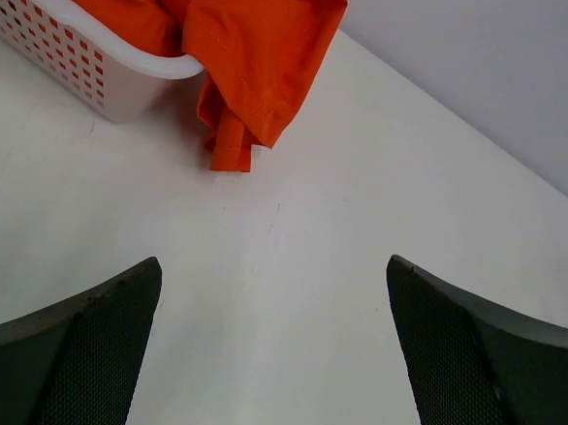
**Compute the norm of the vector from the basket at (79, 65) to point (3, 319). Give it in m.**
0.158 m

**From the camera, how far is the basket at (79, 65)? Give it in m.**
0.237 m

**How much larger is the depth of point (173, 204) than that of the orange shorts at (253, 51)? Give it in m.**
0.041 m

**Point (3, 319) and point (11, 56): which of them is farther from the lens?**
point (11, 56)

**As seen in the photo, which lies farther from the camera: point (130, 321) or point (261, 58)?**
point (261, 58)

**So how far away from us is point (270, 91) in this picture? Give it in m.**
0.274 m

